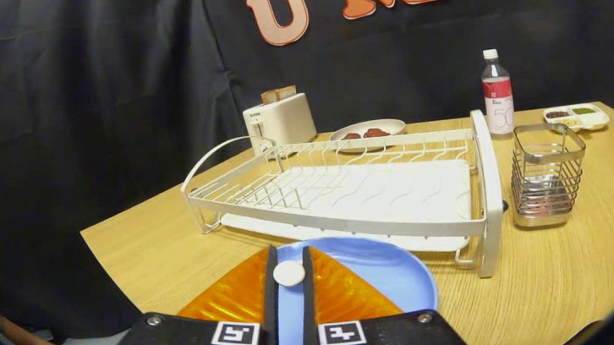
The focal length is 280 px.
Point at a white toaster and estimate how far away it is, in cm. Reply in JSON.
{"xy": [277, 120], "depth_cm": 68.3}
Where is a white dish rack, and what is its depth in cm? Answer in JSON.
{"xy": [405, 192], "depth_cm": 35.1}
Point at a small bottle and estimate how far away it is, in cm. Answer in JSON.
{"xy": [496, 76], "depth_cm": 39.3}
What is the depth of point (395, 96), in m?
0.806
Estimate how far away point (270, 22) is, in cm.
98.5
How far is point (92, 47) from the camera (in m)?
0.795
